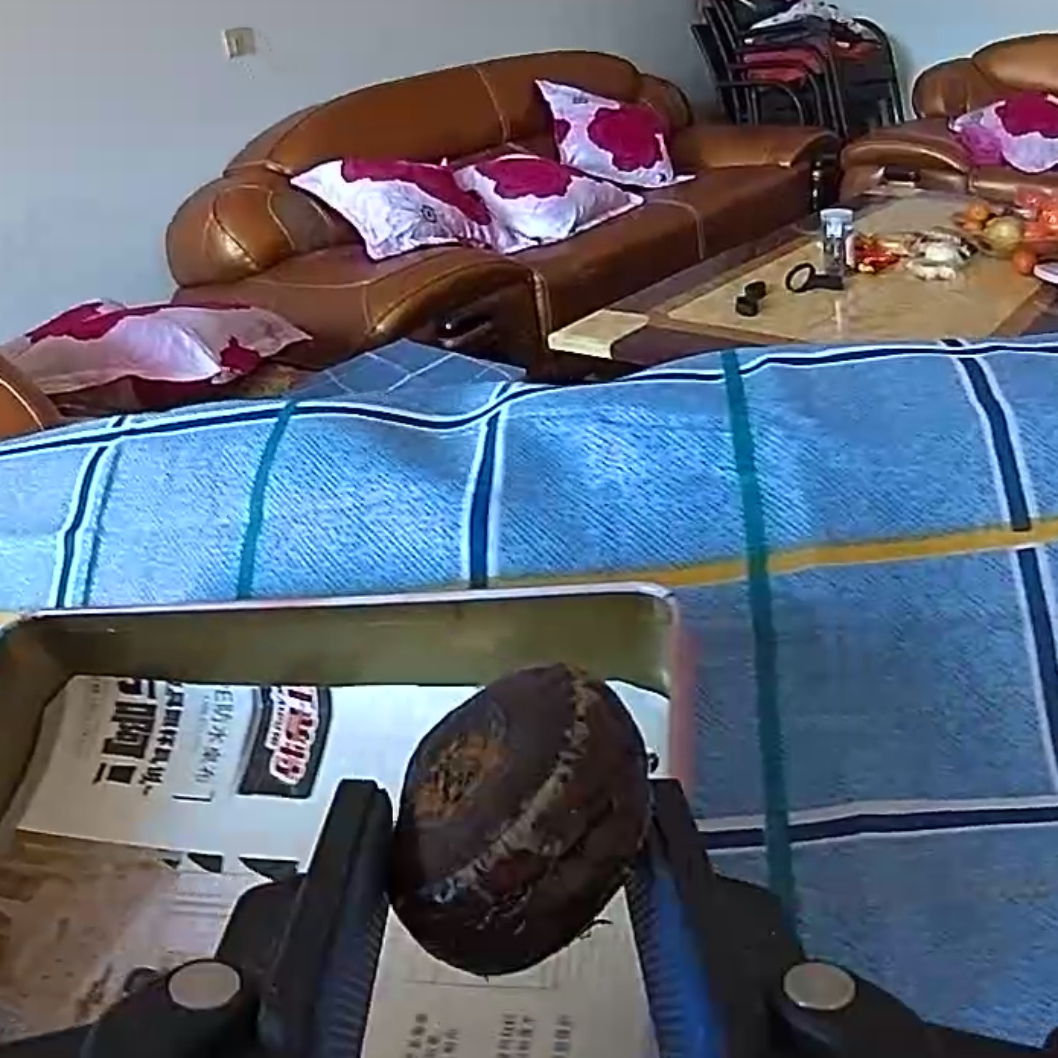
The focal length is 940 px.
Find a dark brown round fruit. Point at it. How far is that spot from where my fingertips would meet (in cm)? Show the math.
Where the fingertips would meet: at (506, 822), depth: about 12.9 cm
Dark brown round fruit: at (527, 790), depth: about 10.0 cm
Ahead = object depth - fingertip depth = 10.0 - 12.9 = -2.9 cm
Right of the fingertips: about 0.2 cm
Down from the fingertips: about -1.2 cm
Distance = sqrt(ahead^2 + right^2 + down^2) = sqrt((-2.9)^2 + 0.2^2 + (-1.2)^2) = 3.1 cm
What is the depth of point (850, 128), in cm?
322.8
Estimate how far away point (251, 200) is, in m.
2.251
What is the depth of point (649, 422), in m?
0.278
